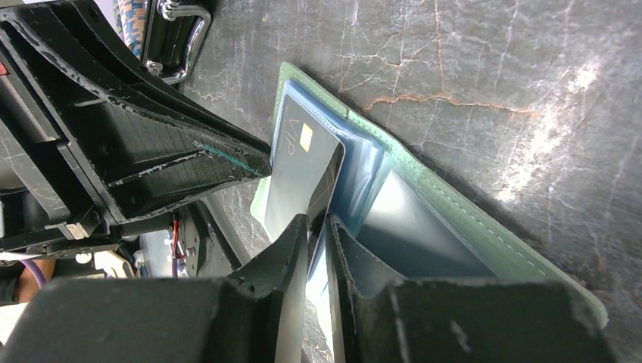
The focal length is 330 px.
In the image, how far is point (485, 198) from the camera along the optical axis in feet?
0.319

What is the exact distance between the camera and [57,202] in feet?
0.479

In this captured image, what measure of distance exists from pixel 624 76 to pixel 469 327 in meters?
0.075

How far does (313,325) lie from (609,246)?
14.5cm

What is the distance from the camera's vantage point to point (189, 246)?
35.2 cm

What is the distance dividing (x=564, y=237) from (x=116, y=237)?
0.375 metres

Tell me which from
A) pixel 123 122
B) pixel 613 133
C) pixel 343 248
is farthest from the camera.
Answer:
pixel 123 122

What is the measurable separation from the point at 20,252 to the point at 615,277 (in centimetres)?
39.9

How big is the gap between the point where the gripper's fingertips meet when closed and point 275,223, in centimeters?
5.1

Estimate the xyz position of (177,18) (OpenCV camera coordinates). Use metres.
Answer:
(-0.111, -0.128, 0.253)

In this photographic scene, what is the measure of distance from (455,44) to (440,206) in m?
0.051

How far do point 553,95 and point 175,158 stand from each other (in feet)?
0.507

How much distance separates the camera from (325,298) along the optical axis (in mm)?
167

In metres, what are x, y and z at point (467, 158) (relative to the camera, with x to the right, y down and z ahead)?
(0.045, -0.008, 0.100)

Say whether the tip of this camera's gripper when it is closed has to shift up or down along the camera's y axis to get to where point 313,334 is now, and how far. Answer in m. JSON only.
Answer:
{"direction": "down", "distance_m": 0.069}

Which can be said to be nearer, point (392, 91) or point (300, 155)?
point (392, 91)

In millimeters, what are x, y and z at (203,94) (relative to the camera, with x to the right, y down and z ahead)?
(-105, -80, 296)

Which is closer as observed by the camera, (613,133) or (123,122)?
(613,133)

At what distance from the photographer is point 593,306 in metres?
0.077

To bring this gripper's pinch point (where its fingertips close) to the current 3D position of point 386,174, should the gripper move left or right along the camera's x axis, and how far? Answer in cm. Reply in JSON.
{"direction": "right", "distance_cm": 2.7}

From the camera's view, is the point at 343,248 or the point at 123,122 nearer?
the point at 343,248

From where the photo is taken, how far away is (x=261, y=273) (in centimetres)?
8.0

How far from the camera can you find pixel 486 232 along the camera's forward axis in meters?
0.096

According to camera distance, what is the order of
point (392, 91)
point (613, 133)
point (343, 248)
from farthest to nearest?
point (392, 91) > point (343, 248) > point (613, 133)

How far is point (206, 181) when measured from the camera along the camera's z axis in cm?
17.6

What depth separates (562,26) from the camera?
7.8cm

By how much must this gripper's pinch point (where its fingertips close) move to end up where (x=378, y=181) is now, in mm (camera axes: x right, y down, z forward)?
(25, -17, -20)
